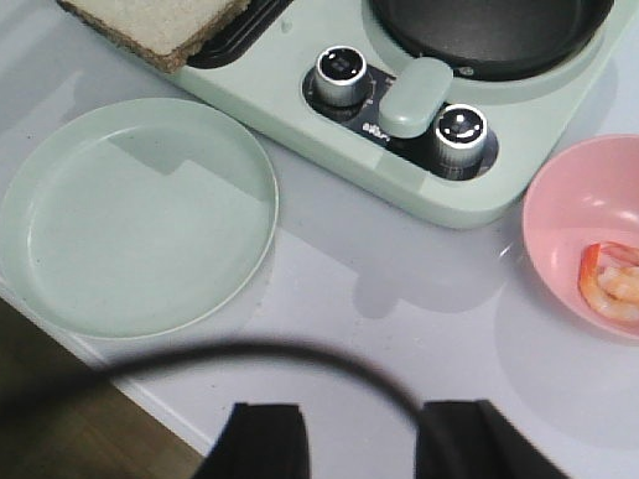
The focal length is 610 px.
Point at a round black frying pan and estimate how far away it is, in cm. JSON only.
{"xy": [492, 40], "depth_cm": 41.5}
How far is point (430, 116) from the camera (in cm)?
33.8
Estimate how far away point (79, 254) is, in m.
0.414
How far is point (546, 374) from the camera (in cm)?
38.0
